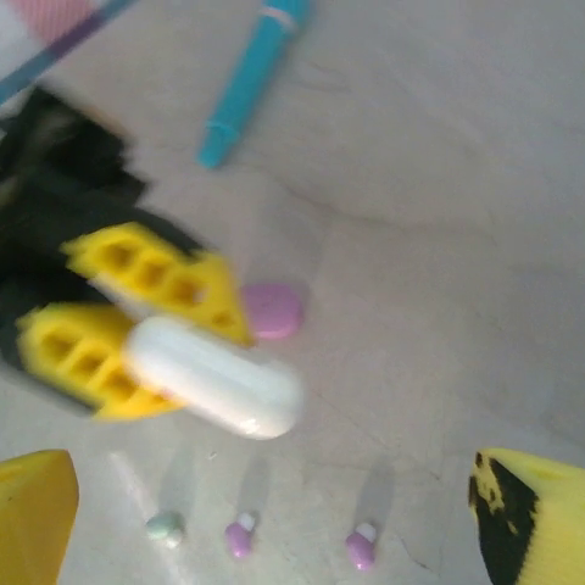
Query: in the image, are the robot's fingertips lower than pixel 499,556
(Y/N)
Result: N.
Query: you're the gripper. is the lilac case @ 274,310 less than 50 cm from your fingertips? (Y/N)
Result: Y.
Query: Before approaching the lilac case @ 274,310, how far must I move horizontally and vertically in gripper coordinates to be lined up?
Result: Right by 0.5 cm, down by 10.3 cm.
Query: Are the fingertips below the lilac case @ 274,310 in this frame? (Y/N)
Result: Y.
